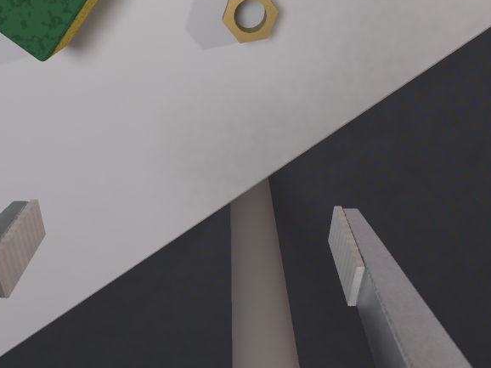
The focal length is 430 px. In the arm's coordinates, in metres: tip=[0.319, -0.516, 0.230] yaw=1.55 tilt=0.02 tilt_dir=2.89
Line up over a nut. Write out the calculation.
Nut: at (255, 30)
Where the gripper would land: (208, 67)
Error right in the picture ≈ 0.026 m
Error up in the picture ≈ 0.024 m
Picture right, in the arm's axes = (cos(yaw), sin(yaw)) = (cos(1.55), sin(1.55)) = (0.021, 1.000)
Picture up, in the arm's axes = (-sin(yaw), cos(yaw)) = (-1.000, 0.021)
Move = error right × picture right + error up × picture up = 0.026 × (0.021, 1.000) + 0.024 × (-1.000, 0.021) = (-0.023, 0.027) m
Goal = tip + move = (0.319, -0.516) + (-0.023, 0.027) = (0.296, -0.489) m
Distance to move = √((-0.023)² + 0.027²) = 0.035 m
Lined up already (within 0.02 m)? 0.035 ≥ 0.02, so no
